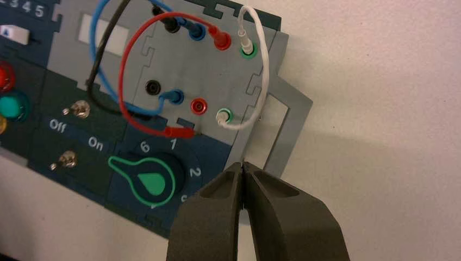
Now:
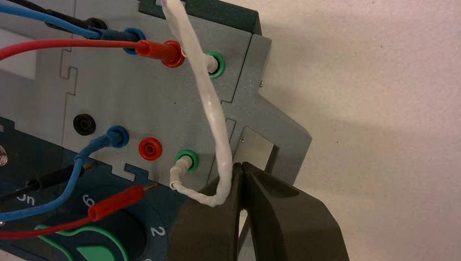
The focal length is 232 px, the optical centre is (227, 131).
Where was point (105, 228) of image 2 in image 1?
[161, 160]
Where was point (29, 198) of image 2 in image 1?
[98, 144]
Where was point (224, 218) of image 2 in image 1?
on the gripper
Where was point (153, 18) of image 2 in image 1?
[212, 18]
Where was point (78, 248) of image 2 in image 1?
[138, 175]
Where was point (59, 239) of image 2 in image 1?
[125, 168]
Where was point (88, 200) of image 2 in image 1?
[145, 147]
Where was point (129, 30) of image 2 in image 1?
[196, 24]
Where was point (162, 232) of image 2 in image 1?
[198, 172]
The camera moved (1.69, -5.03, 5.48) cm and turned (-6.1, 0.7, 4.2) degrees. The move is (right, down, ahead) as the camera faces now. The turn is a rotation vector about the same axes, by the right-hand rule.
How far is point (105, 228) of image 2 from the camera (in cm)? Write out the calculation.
In image 1: (161, 160)
Lens distortion: small
With the camera's turn undone = (161, 160) rotated by (6.1, -0.7, -4.2) degrees = (160, 140)
Shift in y = 140 - 228 = -88 px
Pixels from centre = 140 - 131 = 9 px
Depth = (focal length * move down - pixels from centre * move ahead) / shift = (232 * (-5.03) - 9 * 5.48) / (-88) = (-1166.96 - 49.32) / (-88) = -1216.28 / (-88) = 13.8 cm
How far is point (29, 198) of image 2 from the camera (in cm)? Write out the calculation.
In image 1: (98, 144)
Lens distortion: small
With the camera's turn undone = (98, 144) rotated by (6.1, -0.7, -4.2) degrees = (95, 129)
Shift in y = 129 - 198 = -69 px
Pixels from centre = 129 - 131 = -2 px
Depth = (focal length * move down - pixels from centre * move ahead) / shift = (232 * (-5.03) - (-2) * 5.48) / (-69) = (-1166.96 - (-10.96)) / (-69) = -1156 / (-69) = 16.8 cm
